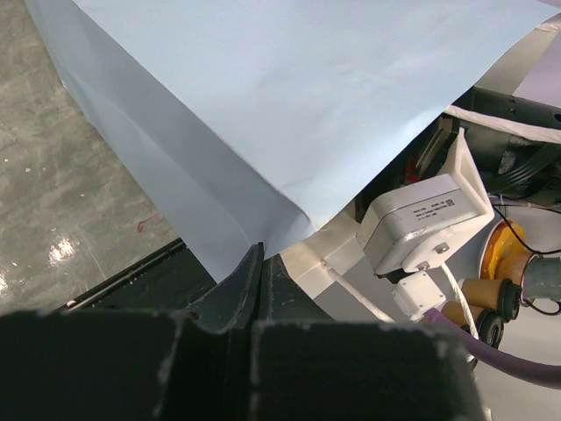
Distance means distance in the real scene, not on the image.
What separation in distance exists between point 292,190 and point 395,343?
0.345ft

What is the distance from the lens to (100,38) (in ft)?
0.610

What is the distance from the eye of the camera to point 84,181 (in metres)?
0.307

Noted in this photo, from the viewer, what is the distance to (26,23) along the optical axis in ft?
0.883

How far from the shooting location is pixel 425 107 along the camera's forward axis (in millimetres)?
150

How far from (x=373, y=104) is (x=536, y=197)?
125 millimetres

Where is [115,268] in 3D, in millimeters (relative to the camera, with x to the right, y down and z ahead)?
(-159, 54, 332)

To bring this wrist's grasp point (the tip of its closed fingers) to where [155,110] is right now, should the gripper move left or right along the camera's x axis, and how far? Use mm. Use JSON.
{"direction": "left", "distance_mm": 60}

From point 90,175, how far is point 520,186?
330 mm

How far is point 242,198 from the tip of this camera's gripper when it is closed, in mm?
28

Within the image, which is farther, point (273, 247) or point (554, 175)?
point (554, 175)

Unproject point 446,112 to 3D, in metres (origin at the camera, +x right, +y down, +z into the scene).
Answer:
(0.086, -0.051, 0.175)

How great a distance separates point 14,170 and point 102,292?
130 millimetres

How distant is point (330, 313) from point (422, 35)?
0.417m

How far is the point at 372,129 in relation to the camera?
14.7 cm

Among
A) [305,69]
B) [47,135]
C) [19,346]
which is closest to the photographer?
[19,346]

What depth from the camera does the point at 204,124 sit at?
0.507 ft

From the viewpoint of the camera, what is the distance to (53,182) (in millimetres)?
293

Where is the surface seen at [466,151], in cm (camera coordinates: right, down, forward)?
(8.9, -2.9, 16.2)

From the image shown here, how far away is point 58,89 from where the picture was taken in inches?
11.27

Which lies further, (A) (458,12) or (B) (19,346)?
(A) (458,12)

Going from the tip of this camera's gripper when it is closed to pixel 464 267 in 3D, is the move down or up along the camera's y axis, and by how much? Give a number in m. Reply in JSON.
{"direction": "down", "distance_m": 0.100}

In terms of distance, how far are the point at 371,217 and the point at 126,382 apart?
138 mm

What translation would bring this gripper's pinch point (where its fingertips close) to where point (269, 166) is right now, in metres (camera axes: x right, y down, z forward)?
(0.002, -0.037, -0.008)

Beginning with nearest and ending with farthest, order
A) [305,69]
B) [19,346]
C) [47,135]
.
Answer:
1. [19,346]
2. [305,69]
3. [47,135]

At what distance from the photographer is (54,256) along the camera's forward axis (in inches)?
11.82

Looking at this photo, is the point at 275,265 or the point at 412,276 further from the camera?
the point at 412,276
